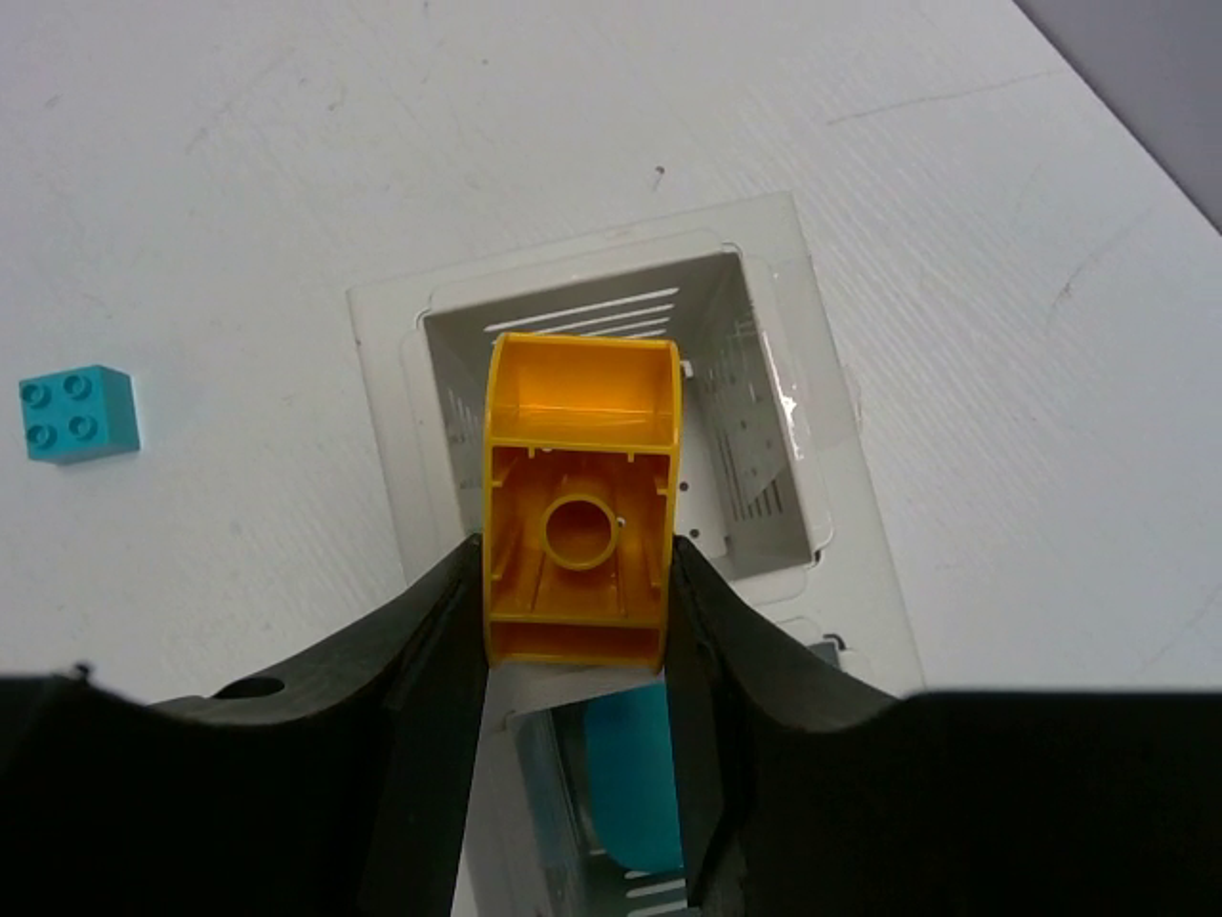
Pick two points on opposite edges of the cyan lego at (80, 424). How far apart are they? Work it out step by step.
True span: about 3.4 cm
Opposite edges: (71, 371), (86, 459)
Apparent span = sqrt((86 - 71)^2 + (459 - 371)^2) = 89 px
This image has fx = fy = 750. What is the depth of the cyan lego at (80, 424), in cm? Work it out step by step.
Depth = focal length * true span / apparent span = 750 * 3.4 / 89 = 28.7 cm
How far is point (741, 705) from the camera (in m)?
0.069
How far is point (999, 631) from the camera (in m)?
0.292
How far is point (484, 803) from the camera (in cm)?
16.0
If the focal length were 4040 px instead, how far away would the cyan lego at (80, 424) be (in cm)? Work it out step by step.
Depth = focal length * true span / apparent span = 4040 * 3.4 / 89 = 154.3 cm
